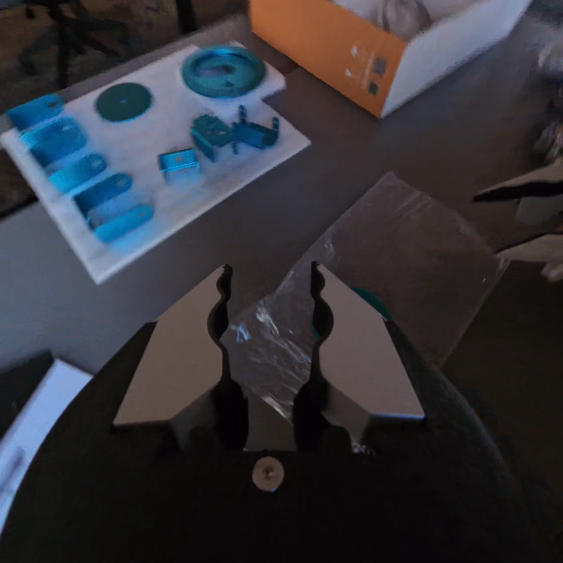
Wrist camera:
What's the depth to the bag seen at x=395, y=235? Approximately 30.9 cm.
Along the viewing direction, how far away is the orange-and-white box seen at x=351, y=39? Approximately 34.3 cm.
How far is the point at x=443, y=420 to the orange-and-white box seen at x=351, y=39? Approximately 43.8 cm.
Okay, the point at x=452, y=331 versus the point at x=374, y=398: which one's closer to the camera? The point at x=374, y=398.
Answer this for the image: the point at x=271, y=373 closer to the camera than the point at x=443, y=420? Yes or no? No.
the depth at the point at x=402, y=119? Approximately 38.5 cm.
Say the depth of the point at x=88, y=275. Approximately 28.1 cm.
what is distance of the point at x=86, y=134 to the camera Approximately 35.5 cm.
